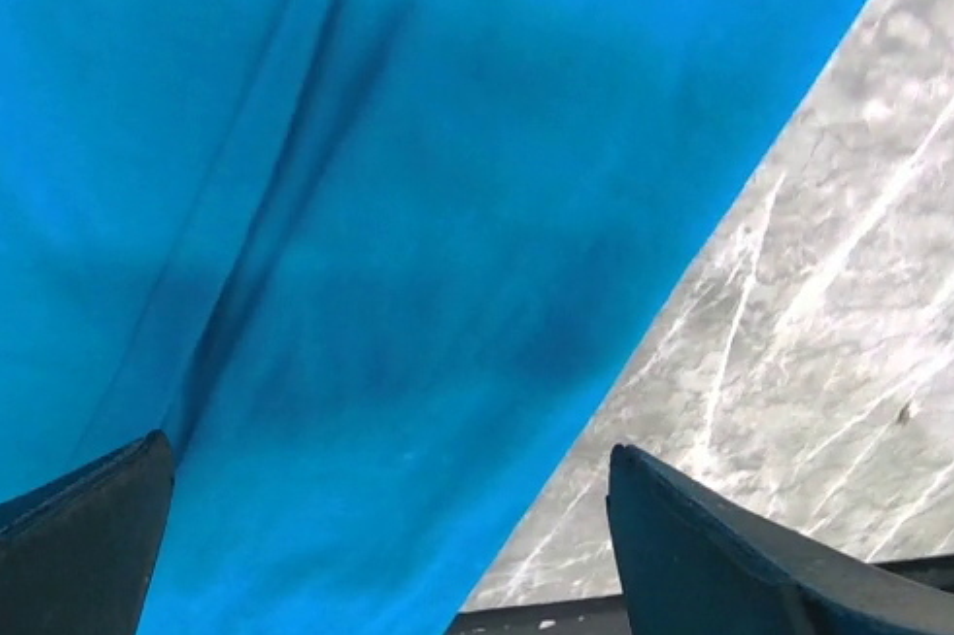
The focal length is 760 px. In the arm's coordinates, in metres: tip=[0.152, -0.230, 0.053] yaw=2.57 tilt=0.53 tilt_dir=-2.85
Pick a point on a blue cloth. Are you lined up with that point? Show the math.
Blue cloth: at (331, 189)
Spot straight below the gripper: (330, 362)
Offset right in the picture: about 0.003 m
Offset up in the picture: about 0.042 m
Picture right, in the arm's axes = (cos(yaw), sin(yaw)) = (cos(2.57), sin(2.57)) = (-0.841, 0.541)
Picture up, in the arm's axes = (-sin(yaw), cos(yaw)) = (-0.541, -0.841)
Move = offset right * picture right + offset up * picture up = 0.003 * (-0.841, 0.541) + 0.042 * (-0.541, -0.841) = (-0.025, -0.034) m
Goal = tip + move = (0.152, -0.230) + (-0.025, -0.034) = (0.127, -0.264) m
Distance to move = sqrt((-0.025)^2 + (-0.034)^2) = 0.042 m
Lined up (within 0.02 m)? 0.042 >= 0.02, so no
